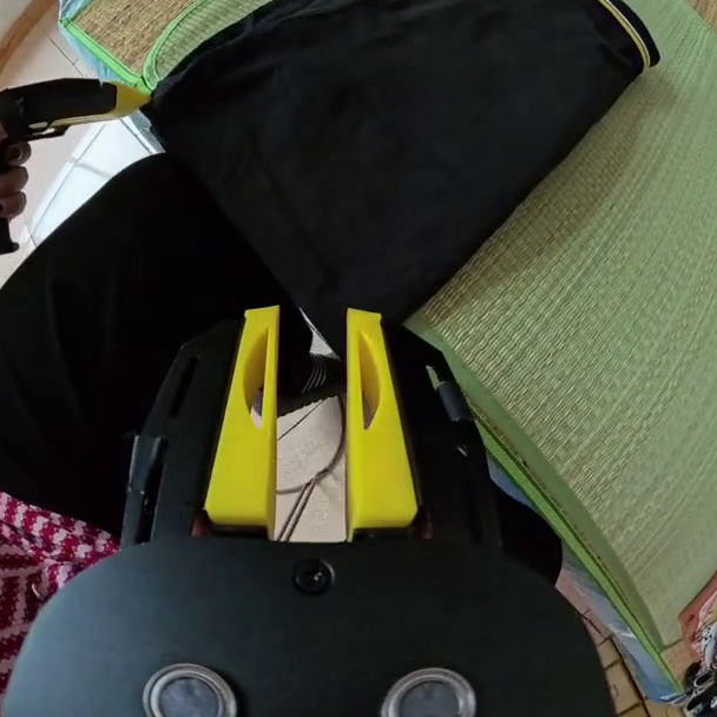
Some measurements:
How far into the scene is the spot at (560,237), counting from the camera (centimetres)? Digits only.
36.5
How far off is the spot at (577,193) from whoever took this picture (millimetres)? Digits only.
358
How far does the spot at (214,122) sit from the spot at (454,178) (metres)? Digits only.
0.317
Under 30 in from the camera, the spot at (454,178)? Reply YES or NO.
YES.
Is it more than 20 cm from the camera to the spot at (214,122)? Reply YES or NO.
YES.
